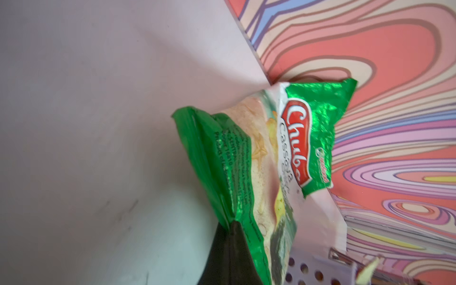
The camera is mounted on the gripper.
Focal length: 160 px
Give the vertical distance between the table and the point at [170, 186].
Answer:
0.0 cm
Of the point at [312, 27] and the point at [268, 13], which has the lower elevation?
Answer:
The point at [268, 13]
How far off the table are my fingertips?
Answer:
3.4 cm
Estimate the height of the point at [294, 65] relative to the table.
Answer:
2.4 cm
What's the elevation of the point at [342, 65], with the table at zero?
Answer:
7.3 cm
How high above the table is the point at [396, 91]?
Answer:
12.1 cm
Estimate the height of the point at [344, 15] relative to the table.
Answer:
8.2 cm
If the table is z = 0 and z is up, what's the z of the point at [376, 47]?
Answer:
10.4 cm
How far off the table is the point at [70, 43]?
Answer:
0.0 cm
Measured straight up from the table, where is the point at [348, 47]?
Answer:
8.1 cm
